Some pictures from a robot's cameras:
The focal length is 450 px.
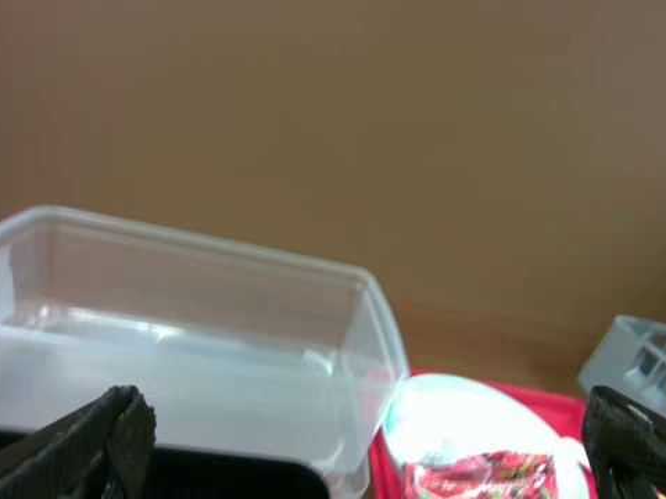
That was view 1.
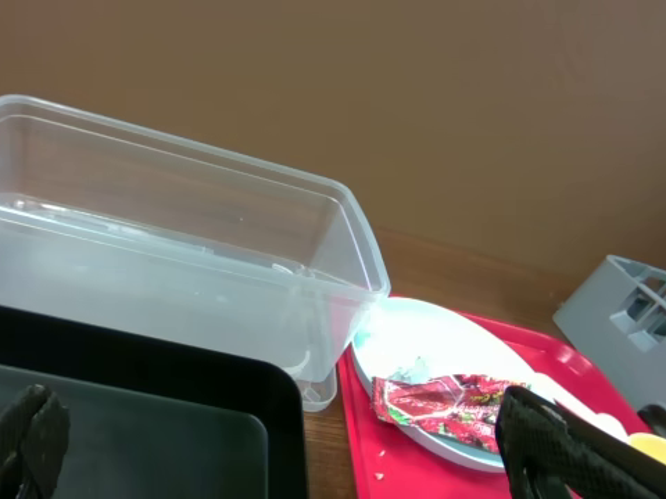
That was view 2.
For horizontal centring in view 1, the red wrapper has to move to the left.
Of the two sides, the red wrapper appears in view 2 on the right.
